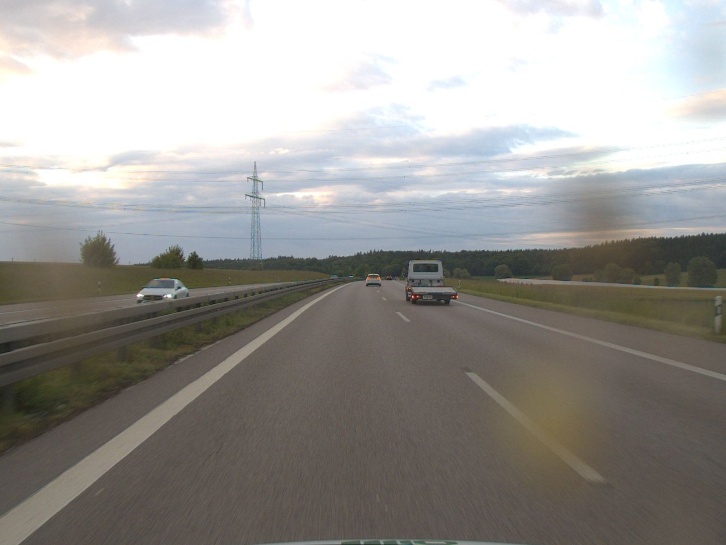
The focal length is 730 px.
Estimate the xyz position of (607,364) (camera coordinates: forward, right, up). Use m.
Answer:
(12.75, 4.25, -1.52)

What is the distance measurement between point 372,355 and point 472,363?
1998 millimetres

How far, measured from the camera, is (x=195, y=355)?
13520mm

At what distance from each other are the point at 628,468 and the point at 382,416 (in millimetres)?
2803

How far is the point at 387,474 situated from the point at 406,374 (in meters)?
5.63

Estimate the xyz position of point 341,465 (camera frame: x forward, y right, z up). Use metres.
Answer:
(5.93, -0.18, -1.48)

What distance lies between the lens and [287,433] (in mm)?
7057

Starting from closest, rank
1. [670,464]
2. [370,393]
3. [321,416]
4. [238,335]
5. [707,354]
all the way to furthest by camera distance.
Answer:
[670,464] < [321,416] < [370,393] < [707,354] < [238,335]

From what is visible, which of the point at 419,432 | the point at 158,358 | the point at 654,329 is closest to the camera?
the point at 419,432

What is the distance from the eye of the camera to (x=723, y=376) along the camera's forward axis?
1139 centimetres

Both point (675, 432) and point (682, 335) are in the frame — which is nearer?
point (675, 432)

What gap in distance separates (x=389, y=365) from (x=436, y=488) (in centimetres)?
706

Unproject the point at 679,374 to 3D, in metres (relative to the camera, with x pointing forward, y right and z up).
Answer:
(11.55, 4.99, -1.53)

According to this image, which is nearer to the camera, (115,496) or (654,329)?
(115,496)

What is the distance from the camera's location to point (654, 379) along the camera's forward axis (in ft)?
35.9

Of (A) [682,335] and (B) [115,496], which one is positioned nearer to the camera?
(B) [115,496]

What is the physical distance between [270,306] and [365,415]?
23.6m

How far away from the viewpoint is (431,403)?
8.79 m

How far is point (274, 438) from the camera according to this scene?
6893 millimetres

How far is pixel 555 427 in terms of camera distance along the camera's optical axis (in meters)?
7.54

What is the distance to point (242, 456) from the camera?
242 inches

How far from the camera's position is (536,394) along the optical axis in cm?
948

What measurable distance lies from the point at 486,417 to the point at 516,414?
394 millimetres
